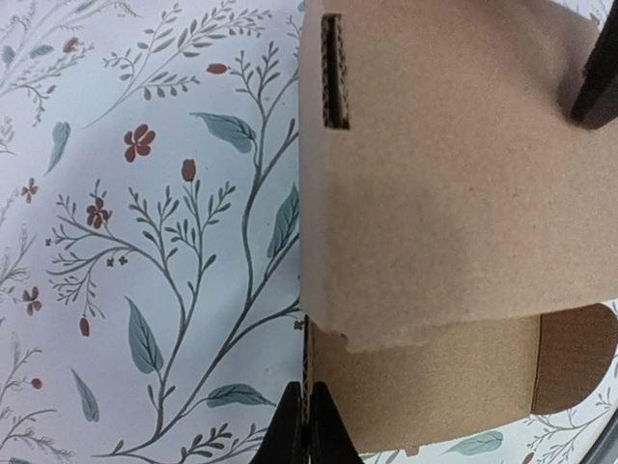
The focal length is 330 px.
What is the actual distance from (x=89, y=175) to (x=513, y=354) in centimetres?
20.3

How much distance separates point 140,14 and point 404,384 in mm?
220

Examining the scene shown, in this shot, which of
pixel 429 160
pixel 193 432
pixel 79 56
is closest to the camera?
pixel 429 160

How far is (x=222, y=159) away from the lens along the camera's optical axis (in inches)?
5.02

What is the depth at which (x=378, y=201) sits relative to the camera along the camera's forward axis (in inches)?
2.18

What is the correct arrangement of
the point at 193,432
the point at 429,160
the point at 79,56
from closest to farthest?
the point at 429,160
the point at 193,432
the point at 79,56

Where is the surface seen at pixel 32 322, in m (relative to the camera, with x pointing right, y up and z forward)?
(-0.132, -0.046, 0.116)

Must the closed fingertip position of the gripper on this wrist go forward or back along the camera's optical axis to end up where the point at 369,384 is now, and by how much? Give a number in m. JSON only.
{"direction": "forward", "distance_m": 0.018}

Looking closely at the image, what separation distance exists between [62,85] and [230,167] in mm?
115

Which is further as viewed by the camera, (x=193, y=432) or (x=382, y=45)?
(x=193, y=432)

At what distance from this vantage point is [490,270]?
0.179ft

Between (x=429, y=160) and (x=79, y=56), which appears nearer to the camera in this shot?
(x=429, y=160)

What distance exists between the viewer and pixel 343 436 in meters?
0.064

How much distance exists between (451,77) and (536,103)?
25mm

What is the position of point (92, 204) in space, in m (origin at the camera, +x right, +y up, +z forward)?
(-0.095, 0.010, 0.124)

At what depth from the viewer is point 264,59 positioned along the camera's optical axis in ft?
0.441

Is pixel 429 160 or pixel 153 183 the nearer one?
pixel 429 160

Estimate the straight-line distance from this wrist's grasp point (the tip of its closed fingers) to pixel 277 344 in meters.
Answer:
0.029

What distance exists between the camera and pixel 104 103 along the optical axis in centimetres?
13.1

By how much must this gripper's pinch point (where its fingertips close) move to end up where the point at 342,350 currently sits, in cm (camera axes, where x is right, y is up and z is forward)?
(1.2, 0.9, 1.7)

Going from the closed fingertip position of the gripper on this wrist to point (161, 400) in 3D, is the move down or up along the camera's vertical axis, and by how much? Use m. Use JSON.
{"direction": "down", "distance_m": 0.019}

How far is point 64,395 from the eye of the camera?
11.2cm

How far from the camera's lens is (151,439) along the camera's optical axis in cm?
11.1

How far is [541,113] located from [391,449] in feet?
0.426

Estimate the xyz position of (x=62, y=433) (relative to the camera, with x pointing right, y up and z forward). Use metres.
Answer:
(-0.120, -0.102, 0.109)

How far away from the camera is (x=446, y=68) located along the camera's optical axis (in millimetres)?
61
